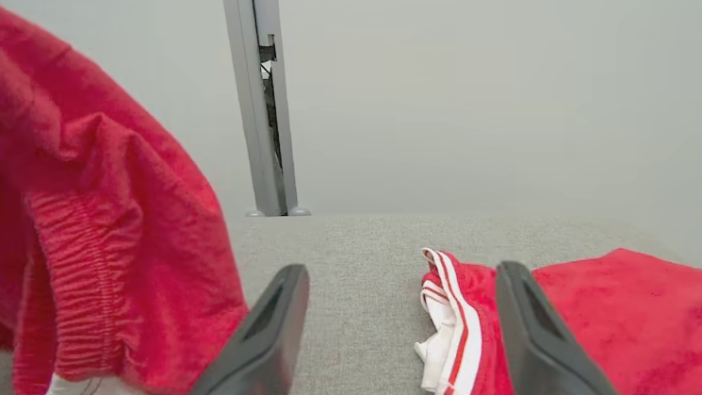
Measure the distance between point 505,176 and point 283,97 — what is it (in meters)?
0.37

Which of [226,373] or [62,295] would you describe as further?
[62,295]

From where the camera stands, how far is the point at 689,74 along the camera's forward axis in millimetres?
685

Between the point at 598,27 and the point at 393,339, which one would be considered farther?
the point at 598,27

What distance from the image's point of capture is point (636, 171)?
741 millimetres

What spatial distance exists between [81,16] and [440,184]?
1.856ft

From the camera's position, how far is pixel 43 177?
0.610 ft

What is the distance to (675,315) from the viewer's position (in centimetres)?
24.4

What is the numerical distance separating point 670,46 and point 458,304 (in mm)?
655

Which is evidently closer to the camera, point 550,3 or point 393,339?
point 393,339

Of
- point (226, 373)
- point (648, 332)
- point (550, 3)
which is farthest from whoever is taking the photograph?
point (550, 3)

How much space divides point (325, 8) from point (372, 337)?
1.757 ft

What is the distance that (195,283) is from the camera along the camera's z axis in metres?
0.21

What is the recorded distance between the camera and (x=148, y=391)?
7.67 inches

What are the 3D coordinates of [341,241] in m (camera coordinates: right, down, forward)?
(-0.008, 0.040, 0.423)

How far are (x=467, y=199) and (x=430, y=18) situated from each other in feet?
0.93

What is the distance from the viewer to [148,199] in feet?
0.66

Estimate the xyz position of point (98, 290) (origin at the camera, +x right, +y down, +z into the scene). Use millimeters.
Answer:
(-97, 36, 186)

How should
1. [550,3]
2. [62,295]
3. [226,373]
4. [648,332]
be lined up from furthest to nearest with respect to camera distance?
1. [550,3]
2. [648,332]
3. [62,295]
4. [226,373]

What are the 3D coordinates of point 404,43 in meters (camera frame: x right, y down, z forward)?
(0.080, -0.223, 0.694)

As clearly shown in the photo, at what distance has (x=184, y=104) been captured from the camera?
28.50 inches

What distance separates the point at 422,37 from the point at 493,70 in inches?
4.60

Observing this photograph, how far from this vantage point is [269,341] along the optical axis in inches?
3.45
